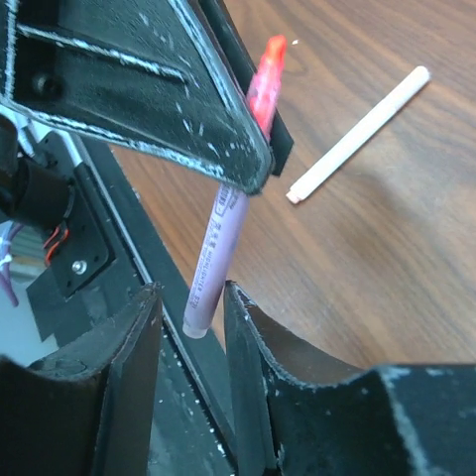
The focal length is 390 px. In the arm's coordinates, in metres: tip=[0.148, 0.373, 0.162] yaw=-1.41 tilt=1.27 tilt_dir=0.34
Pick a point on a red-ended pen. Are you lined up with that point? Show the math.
Red-ended pen: at (224, 222)
Going straight down, the gripper lands at: (301, 331)
Offset right in the picture ≈ 0.027 m (measured parallel to the ground, though from here the point appears left of the landing spot)
Offset up in the picture ≈ 0.014 m
Picture right, in the arm's axes = (cos(yaw), sin(yaw)) = (cos(-1.41), sin(-1.41)) = (0.160, -0.987)
Picture up, in the arm's axes = (-sin(yaw), cos(yaw)) = (0.987, 0.160)
Move = offset right × picture right + offset up × picture up = 0.027 × (0.160, -0.987) + 0.014 × (0.987, 0.160) = (0.018, -0.024) m
Goal = tip + move = (0.148, 0.373) + (0.018, -0.024) = (0.166, 0.349) m
Length of the move = √(0.018² + (-0.024)²) = 0.030 m
Lined up (within 0.02 m)? 0.030 ≥ 0.02, so no
